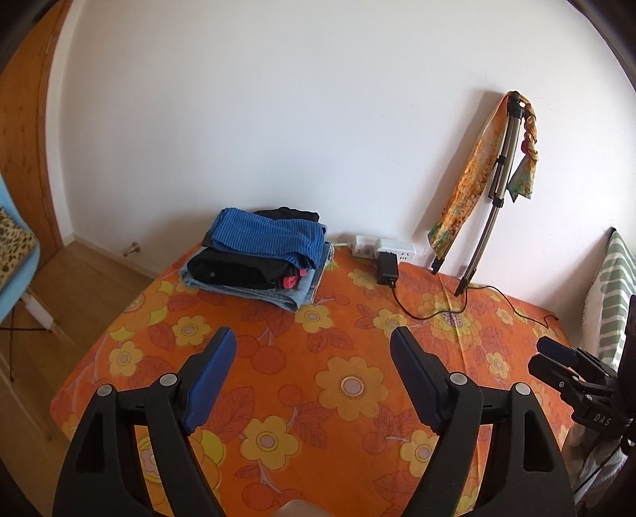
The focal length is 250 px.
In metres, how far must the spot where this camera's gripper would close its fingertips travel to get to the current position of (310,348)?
0.251

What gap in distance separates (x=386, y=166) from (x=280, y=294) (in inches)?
14.45

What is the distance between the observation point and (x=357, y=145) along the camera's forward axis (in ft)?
1.629

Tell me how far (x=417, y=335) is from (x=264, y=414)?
301 millimetres

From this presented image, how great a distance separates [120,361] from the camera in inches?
10.50

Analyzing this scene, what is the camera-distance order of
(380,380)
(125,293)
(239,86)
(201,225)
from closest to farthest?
(380,380) < (239,86) < (201,225) < (125,293)

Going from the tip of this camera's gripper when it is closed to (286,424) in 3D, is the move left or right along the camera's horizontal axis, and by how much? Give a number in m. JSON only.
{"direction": "left", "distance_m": 0.034}

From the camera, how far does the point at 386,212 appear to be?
0.568m

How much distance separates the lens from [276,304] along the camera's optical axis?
1.409ft

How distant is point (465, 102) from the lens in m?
0.380

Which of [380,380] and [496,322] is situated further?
[496,322]

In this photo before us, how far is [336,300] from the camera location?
461mm

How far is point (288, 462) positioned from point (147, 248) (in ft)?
3.021

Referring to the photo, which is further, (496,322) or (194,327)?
(496,322)

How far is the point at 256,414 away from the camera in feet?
0.851

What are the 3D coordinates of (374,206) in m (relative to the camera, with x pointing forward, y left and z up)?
(0.566, -0.144, 0.139)

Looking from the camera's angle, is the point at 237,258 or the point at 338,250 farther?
the point at 338,250

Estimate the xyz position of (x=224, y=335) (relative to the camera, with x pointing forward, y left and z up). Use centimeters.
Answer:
(9.9, 3.9, -3.1)

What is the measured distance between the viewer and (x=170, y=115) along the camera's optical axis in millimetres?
521

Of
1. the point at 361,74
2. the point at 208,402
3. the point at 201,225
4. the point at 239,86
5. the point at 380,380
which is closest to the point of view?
the point at 208,402

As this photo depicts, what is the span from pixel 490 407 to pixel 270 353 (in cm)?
32.4

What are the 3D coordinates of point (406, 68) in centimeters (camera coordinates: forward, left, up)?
(37.4, -20.0, 42.3)

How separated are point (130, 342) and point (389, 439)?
0.410m

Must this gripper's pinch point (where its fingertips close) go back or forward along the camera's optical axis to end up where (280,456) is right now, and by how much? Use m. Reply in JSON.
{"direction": "forward", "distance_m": 0.087}

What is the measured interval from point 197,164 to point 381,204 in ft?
1.665

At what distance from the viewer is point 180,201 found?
0.669 m

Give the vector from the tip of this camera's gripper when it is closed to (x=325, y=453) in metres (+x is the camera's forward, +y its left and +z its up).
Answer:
(0.097, -0.014, -0.189)
